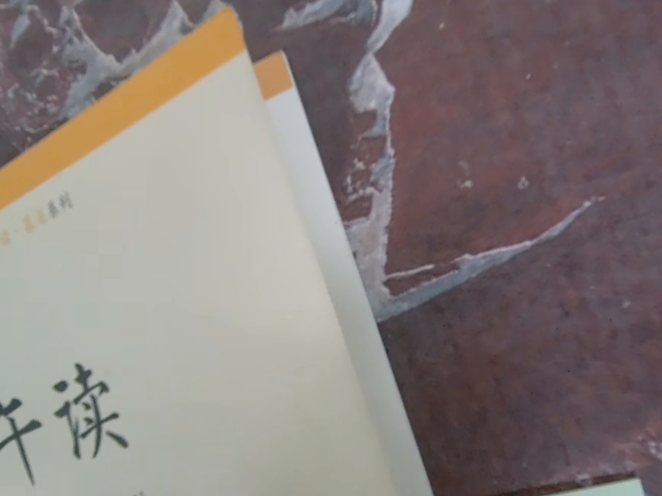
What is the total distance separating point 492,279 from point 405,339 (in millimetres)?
23

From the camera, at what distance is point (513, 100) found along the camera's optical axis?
0.112m

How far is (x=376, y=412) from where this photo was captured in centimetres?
11.6

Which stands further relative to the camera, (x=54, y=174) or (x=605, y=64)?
(x=54, y=174)

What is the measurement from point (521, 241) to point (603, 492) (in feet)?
0.172

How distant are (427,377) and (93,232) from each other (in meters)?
0.090

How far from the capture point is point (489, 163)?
112mm

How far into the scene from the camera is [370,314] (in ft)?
0.384

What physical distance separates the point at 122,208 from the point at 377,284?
6.7 centimetres

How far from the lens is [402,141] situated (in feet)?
0.382

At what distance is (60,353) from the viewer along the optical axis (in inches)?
5.17

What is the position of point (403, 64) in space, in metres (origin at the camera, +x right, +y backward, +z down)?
(0.016, -0.117, -0.037)

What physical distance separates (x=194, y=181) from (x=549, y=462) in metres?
0.101

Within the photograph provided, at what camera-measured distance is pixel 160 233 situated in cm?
12.8

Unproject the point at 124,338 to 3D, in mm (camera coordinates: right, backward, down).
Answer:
(-53, -127, 22)

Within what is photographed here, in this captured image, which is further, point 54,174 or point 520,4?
point 54,174

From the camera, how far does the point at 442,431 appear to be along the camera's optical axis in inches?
4.47

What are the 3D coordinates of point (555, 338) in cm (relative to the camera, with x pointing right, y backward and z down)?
(4.8, -10.9, 1.8)

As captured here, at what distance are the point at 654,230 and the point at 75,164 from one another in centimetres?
13.5

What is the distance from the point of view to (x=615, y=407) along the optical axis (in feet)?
0.348
